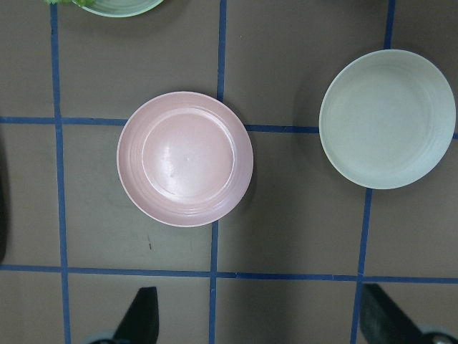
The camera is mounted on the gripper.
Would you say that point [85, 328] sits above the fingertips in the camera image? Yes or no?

no

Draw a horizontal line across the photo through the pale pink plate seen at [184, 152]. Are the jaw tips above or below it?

below

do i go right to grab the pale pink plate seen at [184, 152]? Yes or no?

no

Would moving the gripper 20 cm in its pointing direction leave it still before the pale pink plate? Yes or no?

yes

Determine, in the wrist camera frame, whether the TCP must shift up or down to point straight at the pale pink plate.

up

